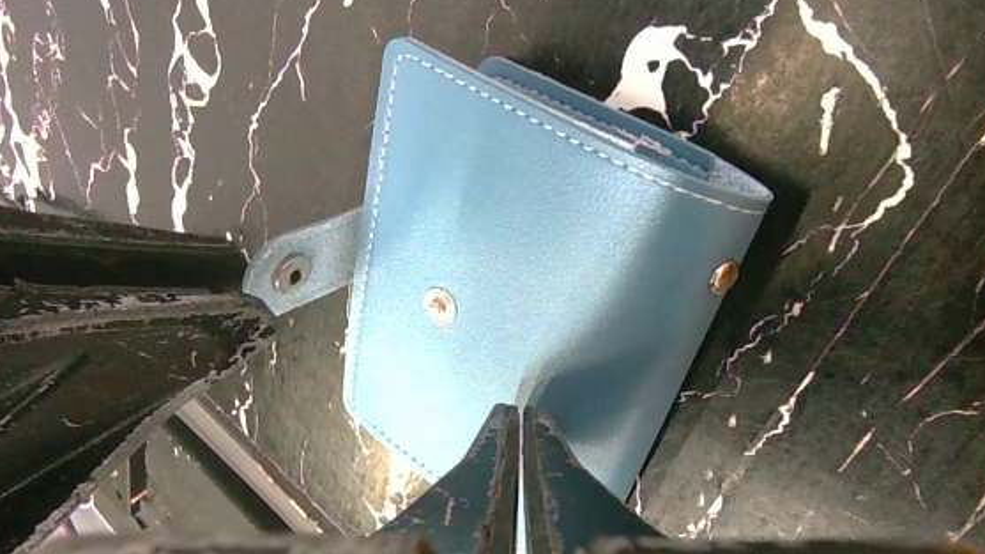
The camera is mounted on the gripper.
### How wide do my fingers need to spread to hold the card holder at 549,238?
[A] 0.01 meters
[B] 0.04 meters
[C] 0.08 meters
[D] 0.02 meters
C

